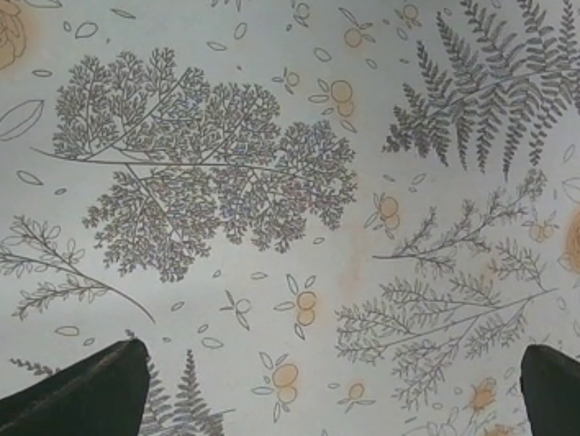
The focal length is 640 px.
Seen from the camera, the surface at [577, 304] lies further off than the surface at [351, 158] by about 8.6 cm.
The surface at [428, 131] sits 31.8 cm from the camera.
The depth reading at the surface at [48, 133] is 24.2 cm.
